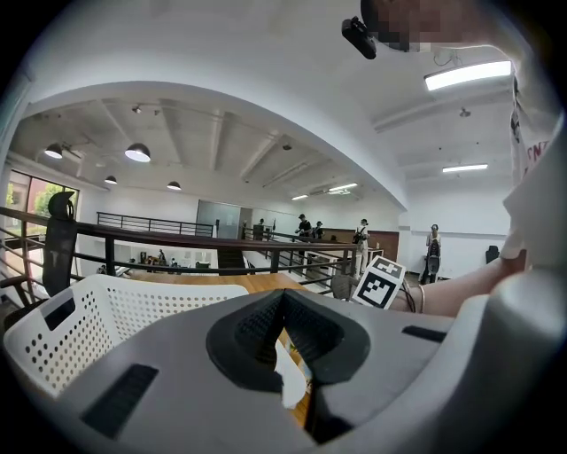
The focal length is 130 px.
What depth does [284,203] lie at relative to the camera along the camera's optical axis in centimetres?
646.5

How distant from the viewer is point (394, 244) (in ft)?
12.767

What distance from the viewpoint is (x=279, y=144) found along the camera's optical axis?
11.884 ft

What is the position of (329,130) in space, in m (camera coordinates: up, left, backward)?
(1.178, -0.582, -1.403)

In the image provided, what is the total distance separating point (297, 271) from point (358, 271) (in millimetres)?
1596

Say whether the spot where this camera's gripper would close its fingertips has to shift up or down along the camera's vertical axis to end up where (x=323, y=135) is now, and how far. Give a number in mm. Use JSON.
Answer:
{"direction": "up", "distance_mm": 1098}

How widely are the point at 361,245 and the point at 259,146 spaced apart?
445.0 centimetres

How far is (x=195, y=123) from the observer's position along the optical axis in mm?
2780

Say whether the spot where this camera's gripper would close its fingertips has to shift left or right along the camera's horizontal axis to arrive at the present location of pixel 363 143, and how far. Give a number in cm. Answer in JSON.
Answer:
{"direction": "right", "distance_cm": 141.8}

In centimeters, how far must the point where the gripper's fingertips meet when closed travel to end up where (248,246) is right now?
92.3

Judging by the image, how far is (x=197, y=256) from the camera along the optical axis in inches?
223.76

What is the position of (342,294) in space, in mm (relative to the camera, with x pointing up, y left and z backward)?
(-684, -595, -1169)

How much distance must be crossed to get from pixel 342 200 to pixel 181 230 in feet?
24.094

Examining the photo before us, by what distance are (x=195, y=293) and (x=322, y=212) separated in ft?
20.167

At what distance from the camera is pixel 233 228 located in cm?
652.6

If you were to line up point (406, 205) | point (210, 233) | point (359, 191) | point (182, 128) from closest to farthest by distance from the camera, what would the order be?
point (182, 128) → point (406, 205) → point (359, 191) → point (210, 233)

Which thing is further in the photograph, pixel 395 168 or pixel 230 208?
pixel 230 208

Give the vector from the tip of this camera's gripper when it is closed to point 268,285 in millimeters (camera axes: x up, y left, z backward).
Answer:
(-309, 89, -663)

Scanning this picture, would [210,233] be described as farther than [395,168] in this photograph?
Yes

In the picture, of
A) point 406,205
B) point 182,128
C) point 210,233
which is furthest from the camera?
point 210,233

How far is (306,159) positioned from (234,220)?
4.466 metres

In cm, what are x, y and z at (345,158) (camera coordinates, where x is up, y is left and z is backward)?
(90.5, -84.3, -158.5)

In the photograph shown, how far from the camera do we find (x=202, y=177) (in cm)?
548.0

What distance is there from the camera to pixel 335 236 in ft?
17.596

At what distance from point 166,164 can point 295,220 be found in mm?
6396

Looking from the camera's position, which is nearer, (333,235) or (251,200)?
(333,235)

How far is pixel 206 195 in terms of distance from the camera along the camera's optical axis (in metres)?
5.621
